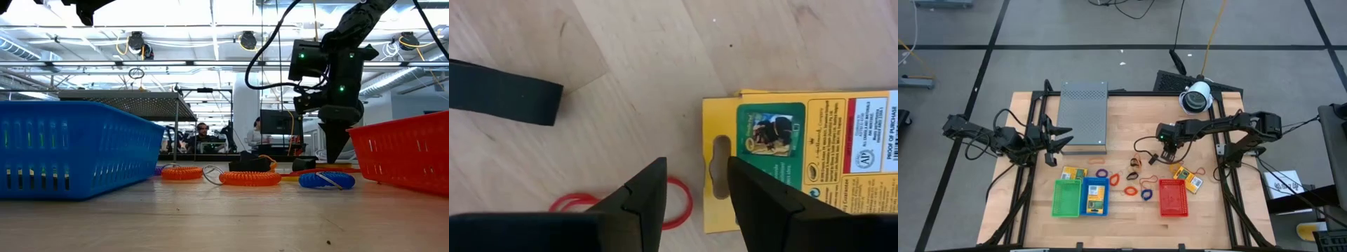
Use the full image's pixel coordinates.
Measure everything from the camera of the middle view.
[request] In camera terms, does the TCP go up or down to point at the black strap at (502, 91)? Use a full sentence.
[reply] In the wrist camera image, pointing straight at the black strap at (502, 91) requires the gripper to move up.
[request] Camera distance of the yellow packet at (800, 161) in inches? Use a full sentence.
[reply] The range from the camera to the yellow packet at (800, 161) is 4.3 inches.
[request] Relative to my gripper, is the black strap at (502, 91) on the left or the right? Use a full sentence.
[reply] With the gripper as reference, the black strap at (502, 91) sits to the left.
[request] Estimate how far the yellow packet at (800, 161) sits to the left or right of the gripper tips. [inches] Use a full sentence.
[reply] Lining my fingers up with the yellow packet at (800, 161) takes a sideways move of 2.0 inches right.
